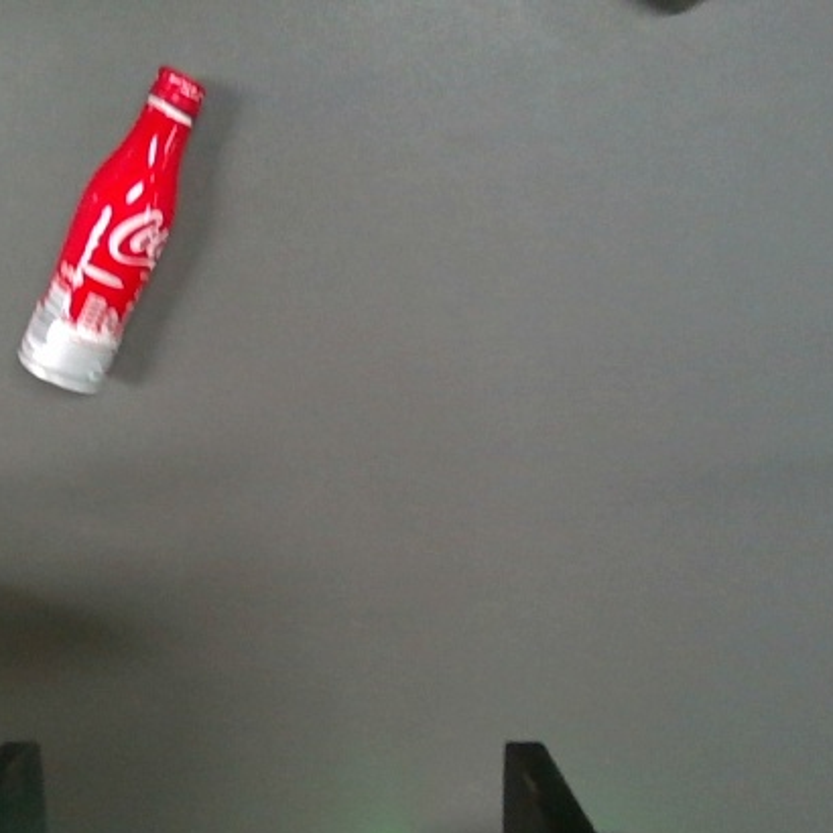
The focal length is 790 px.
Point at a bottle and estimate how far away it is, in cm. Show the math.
Location: (122, 222)
Endpoints: (53, 383), (185, 75)
Apparent size = √((185 − 53)² + (383 − 75)²) = 335 px
True size ≈ 18.7 cm
Depth = focal length × true size / apparent size = 790 × 18.7 / 335 = 44.1 cm
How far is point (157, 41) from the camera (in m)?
0.444
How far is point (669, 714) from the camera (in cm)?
60.4
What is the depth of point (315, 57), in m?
0.448
